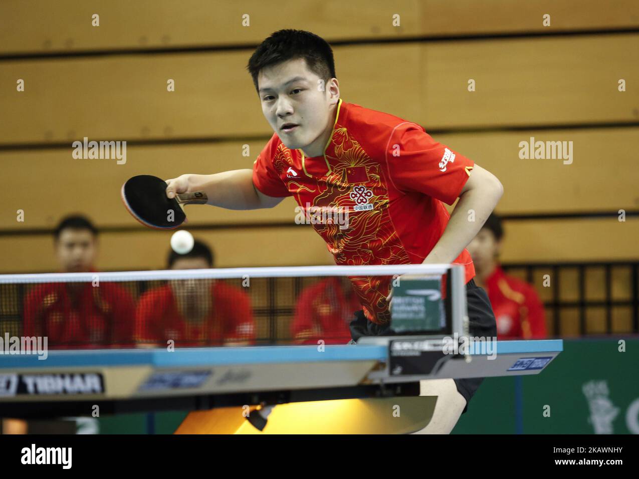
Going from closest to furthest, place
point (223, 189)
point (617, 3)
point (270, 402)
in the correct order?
point (270, 402), point (223, 189), point (617, 3)

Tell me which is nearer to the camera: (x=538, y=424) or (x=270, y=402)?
(x=270, y=402)

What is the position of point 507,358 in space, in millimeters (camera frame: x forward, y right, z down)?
(2350, 591, 375)

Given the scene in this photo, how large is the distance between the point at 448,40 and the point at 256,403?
4.23 metres

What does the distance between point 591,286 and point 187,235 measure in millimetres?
3772

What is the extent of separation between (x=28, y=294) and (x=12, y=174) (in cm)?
359

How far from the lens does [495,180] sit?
8.28 ft

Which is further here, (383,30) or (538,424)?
(383,30)

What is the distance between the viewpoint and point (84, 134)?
231 inches

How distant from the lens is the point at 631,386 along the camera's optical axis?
460cm

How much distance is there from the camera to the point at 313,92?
8.54ft

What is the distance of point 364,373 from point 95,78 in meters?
4.53

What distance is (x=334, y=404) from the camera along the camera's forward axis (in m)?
2.49

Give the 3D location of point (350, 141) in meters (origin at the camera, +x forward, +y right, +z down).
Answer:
(2.68, 0.11, -0.35)

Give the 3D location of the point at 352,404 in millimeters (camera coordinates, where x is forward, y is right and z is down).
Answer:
(2488, 110, 548)

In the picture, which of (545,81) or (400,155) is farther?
(545,81)

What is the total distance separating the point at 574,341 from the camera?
182 inches

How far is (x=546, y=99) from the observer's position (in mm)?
5651

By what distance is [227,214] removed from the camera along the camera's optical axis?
5.77 m

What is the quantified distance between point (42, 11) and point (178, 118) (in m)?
1.37

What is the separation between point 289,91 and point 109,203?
362cm

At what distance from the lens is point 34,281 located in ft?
8.04

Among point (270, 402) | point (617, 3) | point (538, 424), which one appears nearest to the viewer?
point (270, 402)
